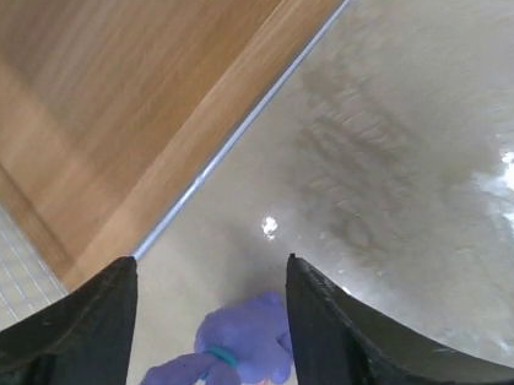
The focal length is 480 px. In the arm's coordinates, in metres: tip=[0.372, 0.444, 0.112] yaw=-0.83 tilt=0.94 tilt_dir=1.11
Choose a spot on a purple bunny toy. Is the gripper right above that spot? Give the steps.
Purple bunny toy: at (242, 341)
Going straight down, the gripper lands at: (295, 242)
Error right in the image ≈ -0.009 m
Error up in the image ≈ -0.036 m
Image right, in the arm's axes = (cos(yaw), sin(yaw)) = (cos(-0.83), sin(-0.83)) = (0.675, -0.738)
Image up, in the arm's axes = (-sin(yaw), cos(yaw)) = (0.738, 0.675)
Move = error right × image right + error up × image up = -0.009 × (0.675, -0.738) + (-0.036) × (0.738, 0.675) = (-0.033, -0.018) m
Target = tip + move = (0.372, 0.444) + (-0.033, -0.018) = (0.339, 0.426) m
Length of the move = √((-0.033)² + (-0.018)²) = 0.038 m
Lined up (within 0.02 m)? 0.038 ≥ 0.02, so no
